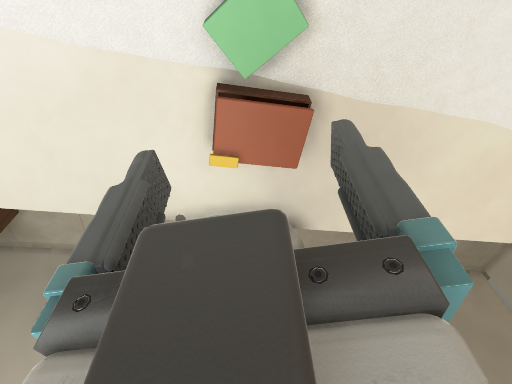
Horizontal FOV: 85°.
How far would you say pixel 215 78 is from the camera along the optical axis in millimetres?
407

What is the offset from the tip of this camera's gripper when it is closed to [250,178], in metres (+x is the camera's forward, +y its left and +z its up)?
(0.368, 0.004, 0.006)

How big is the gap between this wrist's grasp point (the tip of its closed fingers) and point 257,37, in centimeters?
24.5

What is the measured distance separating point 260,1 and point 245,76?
0.273ft

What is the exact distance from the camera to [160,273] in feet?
0.159

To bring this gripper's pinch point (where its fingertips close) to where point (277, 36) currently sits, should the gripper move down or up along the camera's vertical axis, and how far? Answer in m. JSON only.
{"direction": "up", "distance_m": 0.168}

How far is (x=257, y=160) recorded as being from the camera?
16.98 inches

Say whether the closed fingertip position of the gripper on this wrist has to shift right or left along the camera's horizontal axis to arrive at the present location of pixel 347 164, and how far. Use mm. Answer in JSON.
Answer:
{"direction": "right", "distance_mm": 44}

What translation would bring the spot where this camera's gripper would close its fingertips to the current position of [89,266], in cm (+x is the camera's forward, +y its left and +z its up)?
(-6.4, 5.0, -4.5)

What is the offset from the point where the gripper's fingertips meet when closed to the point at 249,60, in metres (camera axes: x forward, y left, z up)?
(0.196, 0.002, 0.147)

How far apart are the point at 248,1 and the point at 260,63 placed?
2.64 inches

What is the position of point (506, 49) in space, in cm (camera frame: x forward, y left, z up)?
(40.2, -36.1, 20.5)

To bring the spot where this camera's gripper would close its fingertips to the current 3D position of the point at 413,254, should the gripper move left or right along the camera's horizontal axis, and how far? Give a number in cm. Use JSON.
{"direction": "right", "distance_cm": 4.4}

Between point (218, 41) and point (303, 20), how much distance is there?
0.104 meters

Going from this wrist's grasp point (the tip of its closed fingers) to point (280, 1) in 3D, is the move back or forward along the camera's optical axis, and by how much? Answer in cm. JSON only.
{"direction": "forward", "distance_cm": 15.8}

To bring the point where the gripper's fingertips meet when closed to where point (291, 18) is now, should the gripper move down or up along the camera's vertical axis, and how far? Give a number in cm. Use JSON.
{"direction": "up", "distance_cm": 18.3}

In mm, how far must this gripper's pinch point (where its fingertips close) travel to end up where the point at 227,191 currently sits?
388

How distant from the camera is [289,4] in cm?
31.7

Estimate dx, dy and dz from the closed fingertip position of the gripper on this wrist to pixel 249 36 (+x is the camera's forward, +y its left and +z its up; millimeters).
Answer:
(179, 2, 167)

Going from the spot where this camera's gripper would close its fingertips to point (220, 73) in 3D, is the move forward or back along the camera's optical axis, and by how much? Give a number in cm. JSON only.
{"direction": "forward", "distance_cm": 24.6}
